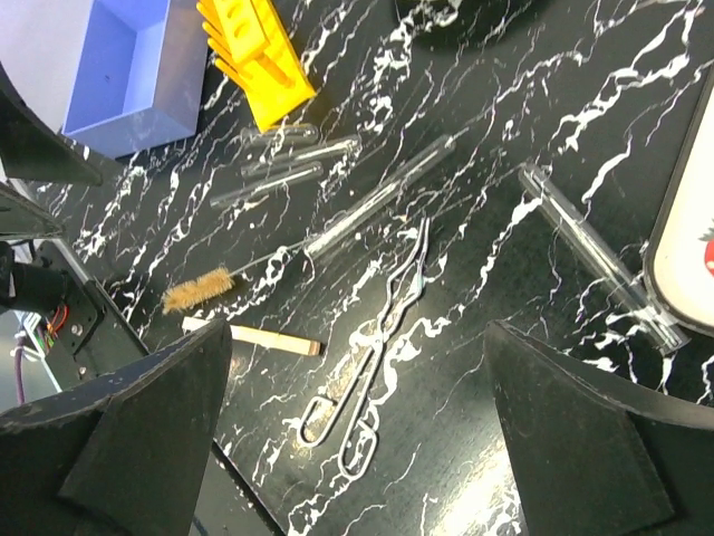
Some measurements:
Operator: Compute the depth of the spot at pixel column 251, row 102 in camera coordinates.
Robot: 20.6 inches
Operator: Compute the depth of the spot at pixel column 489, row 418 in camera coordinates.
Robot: 13.6 inches
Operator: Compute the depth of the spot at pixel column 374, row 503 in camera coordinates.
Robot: 14.4 inches
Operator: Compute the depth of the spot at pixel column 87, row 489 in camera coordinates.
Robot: 2.8 inches
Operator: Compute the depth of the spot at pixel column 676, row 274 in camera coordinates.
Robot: 11.9 inches
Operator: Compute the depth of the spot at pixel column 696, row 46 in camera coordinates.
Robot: 13.5 inches
